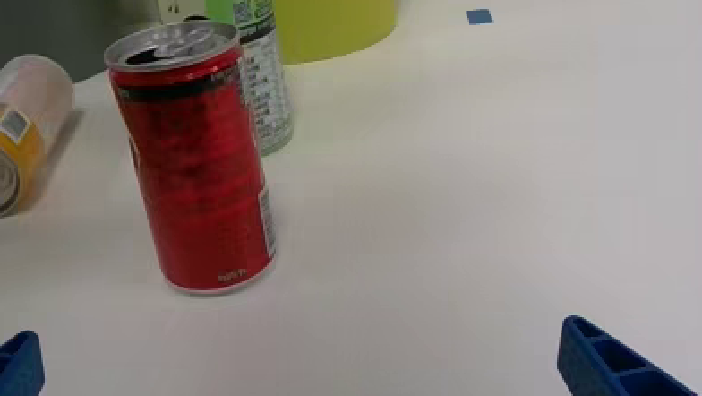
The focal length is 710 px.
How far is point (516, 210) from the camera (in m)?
0.33
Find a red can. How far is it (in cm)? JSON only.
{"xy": [187, 113], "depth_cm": 25.7}
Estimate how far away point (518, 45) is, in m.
0.52
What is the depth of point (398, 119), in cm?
43.2
